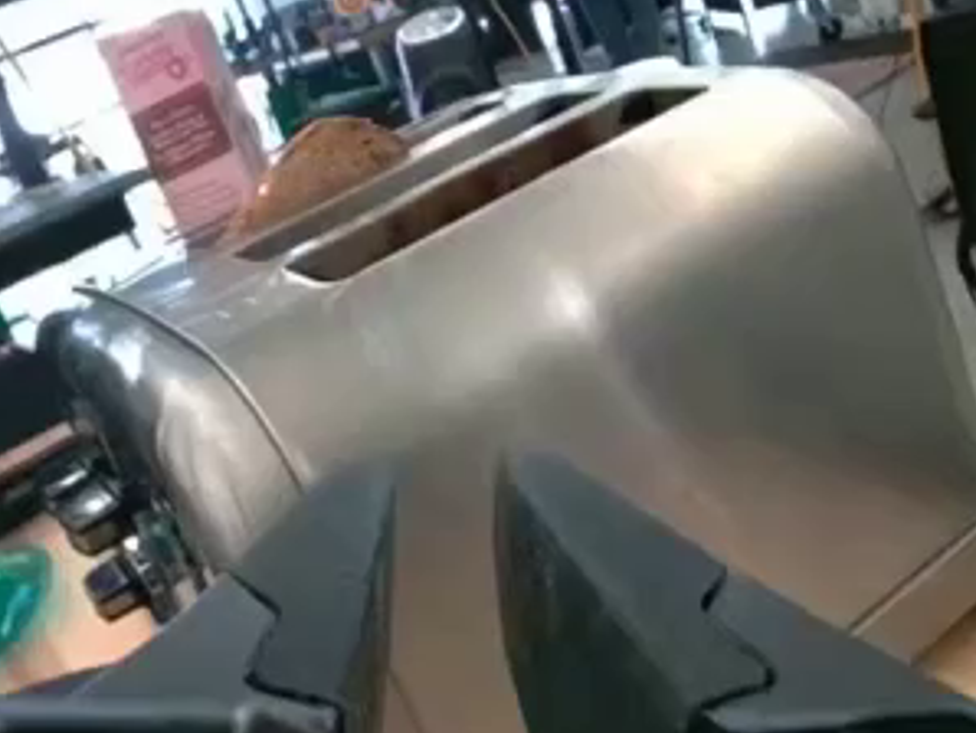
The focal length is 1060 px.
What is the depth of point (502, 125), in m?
0.385
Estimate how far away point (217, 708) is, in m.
0.036
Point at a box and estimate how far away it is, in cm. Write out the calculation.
Position in the image: (175, 80)
Edge pixels: (143, 146), (240, 105)
Size in pixels = √((240 - 143)² + (146 - 105)²) = 105 px
Physical size ≈ 5.7 cm
Distance from the camera = focal length × physical size / size in pixels = 1060 × 5.7 / 105 = 57.5 cm
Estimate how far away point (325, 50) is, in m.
5.346
